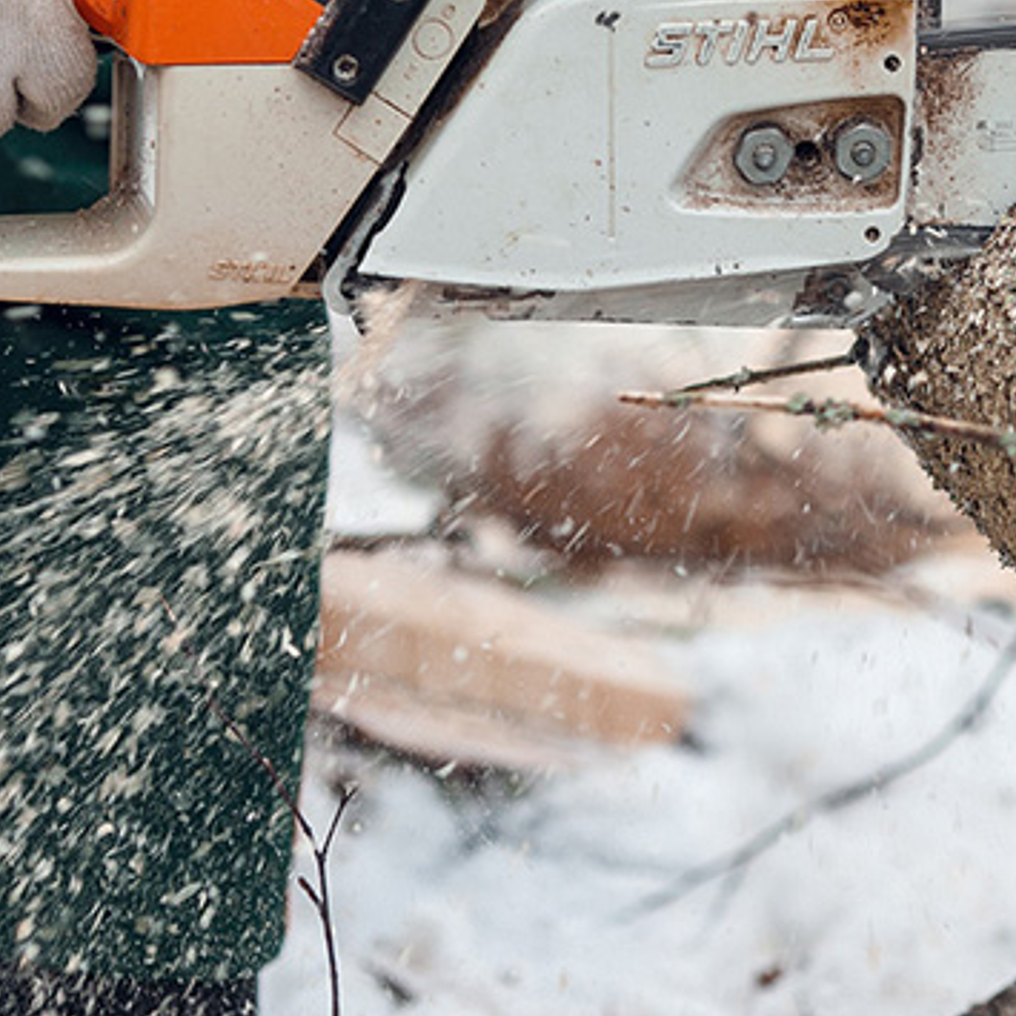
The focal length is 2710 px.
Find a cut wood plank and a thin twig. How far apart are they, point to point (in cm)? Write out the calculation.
Cut wood plank: at (482, 668), depth ≈ 138.3 cm
Thin twig: at (854, 785), depth ≈ 131.3 cm
Gap across the image ≈ 19.3 cm
Depth gap = 138.3 - 131.3 = 7.0 cm
Distance = sqrt(gap across the image^2 + depth gap^2) = sqrt(19.3^2 + 7.0^2) = 20.5 cm
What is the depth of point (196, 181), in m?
0.962
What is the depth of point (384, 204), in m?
0.977
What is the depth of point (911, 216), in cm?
101.1
